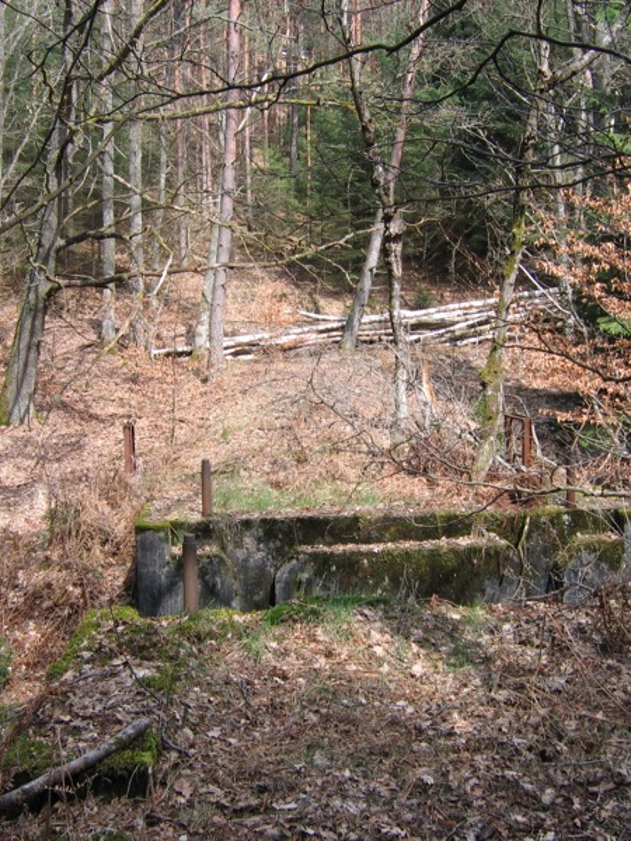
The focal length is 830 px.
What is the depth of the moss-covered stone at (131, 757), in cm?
432.0
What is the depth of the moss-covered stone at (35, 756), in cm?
437.5
